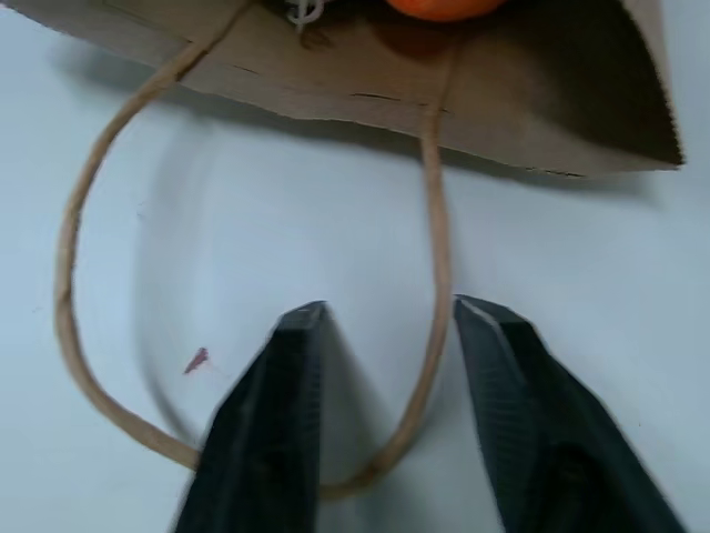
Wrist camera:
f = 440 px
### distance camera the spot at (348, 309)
4.0 inches

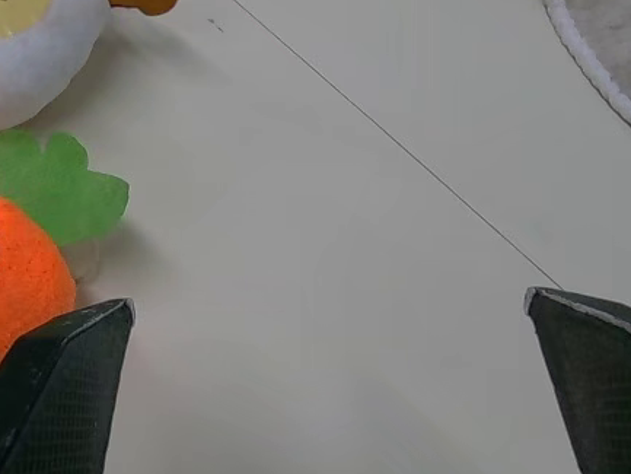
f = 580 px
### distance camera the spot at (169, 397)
7.3 inches

